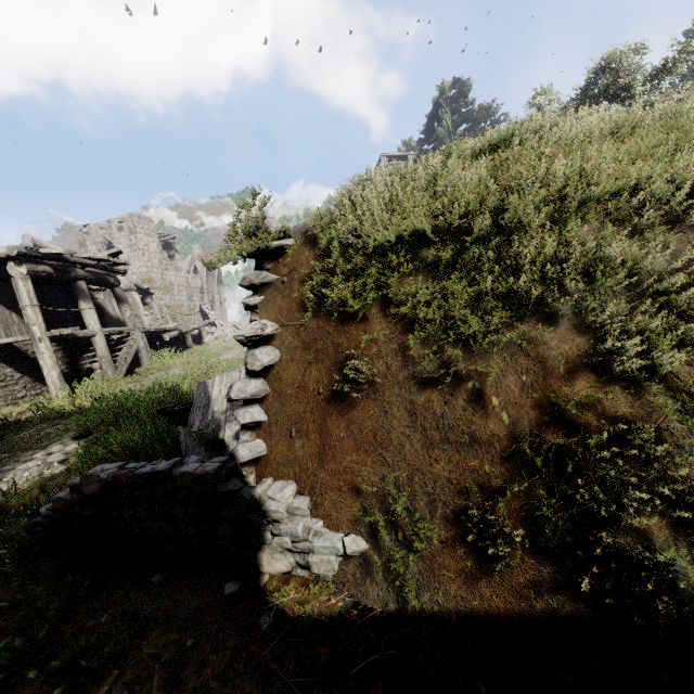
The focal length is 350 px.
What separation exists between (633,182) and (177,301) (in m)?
31.2

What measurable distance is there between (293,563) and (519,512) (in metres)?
1.83

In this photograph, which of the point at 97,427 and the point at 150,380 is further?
the point at 150,380

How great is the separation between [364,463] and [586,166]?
2.67 meters

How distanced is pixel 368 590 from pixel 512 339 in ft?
6.73

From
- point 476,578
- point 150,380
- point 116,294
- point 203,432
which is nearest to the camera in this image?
point 476,578

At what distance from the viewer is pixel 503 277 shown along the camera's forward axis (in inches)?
96.1

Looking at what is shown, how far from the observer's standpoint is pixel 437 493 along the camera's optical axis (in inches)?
94.4

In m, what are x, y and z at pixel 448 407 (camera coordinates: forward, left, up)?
(2.48, -0.72, -0.43)

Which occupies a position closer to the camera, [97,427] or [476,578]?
[476,578]

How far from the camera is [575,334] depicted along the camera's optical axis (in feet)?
7.33

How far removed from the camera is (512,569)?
2.03m

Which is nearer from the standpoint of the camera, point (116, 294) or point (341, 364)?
point (341, 364)

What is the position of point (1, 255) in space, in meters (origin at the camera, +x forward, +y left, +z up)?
(10.21, 10.16, 2.70)

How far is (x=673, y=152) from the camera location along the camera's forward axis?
241 centimetres

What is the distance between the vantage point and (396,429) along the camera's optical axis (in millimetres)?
2621

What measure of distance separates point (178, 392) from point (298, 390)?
6.87 m

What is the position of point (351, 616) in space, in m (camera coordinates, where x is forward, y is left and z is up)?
(2.41, -0.03, -1.87)

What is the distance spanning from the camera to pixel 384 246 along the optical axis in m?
2.91

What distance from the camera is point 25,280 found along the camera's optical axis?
1038 cm

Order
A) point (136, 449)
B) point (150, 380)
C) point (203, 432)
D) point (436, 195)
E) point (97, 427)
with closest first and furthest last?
point (436, 195)
point (136, 449)
point (203, 432)
point (97, 427)
point (150, 380)

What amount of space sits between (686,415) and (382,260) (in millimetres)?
2088

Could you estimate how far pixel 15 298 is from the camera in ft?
40.4
